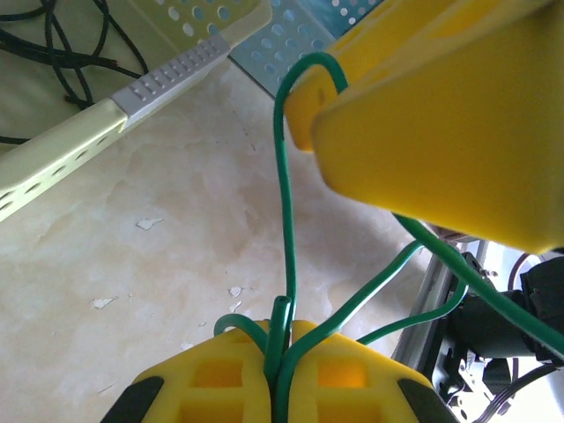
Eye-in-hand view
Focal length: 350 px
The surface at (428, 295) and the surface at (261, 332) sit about 33.3 centimeters from each other.
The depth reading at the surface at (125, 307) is 19.0 centimeters.
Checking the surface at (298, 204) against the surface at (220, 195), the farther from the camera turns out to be the surface at (298, 204).
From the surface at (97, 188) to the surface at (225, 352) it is 16.5 centimeters.
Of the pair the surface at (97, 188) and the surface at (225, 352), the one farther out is the surface at (97, 188).
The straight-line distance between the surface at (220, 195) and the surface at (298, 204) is 7.3 centimeters.
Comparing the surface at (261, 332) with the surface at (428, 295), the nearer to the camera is the surface at (261, 332).
